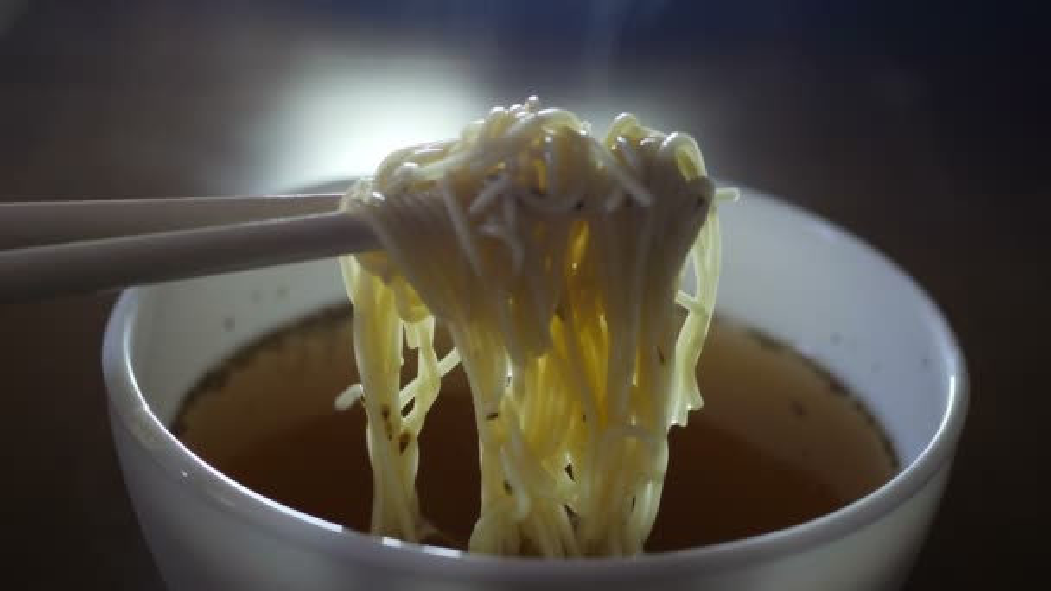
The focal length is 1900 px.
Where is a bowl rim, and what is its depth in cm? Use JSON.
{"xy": [531, 569], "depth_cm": 25.5}
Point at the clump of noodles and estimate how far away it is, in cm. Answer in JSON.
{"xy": [536, 320], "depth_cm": 28.6}
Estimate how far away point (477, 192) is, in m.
0.282
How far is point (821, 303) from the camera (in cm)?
36.2
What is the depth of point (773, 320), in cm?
37.6
